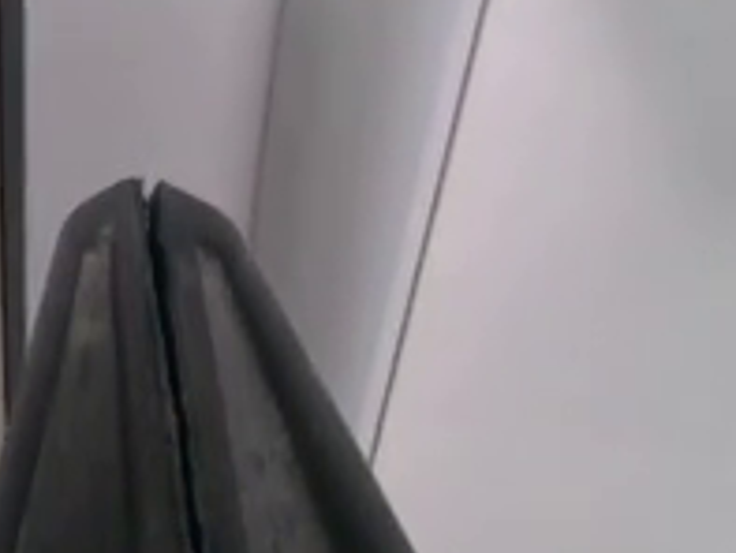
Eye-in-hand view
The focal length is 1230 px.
Of the surface at (289, 248) and the surface at (700, 91), which one is farther from the camera?

The surface at (289, 248) is more distant.

The surface at (155, 132) — depth in mm?

I'd say 779 mm.

The surface at (121, 20) is how far from the camera in mm?

Looks like 724 mm.

the surface at (330, 117) or the surface at (566, 214) nearer to camera

The surface at (566, 214) is closer to the camera.

Give me the range from the camera to the surface at (502, 405). Measure in mm.

Approximately 623 mm.

Estimate the real-world distance between the surface at (330, 117) and the surface at (121, 20). Measure in mm.

Approximately 164 mm.

Judging from the image, how far is the surface at (502, 405) from the surface at (289, 248) in mm?

Roughly 173 mm.

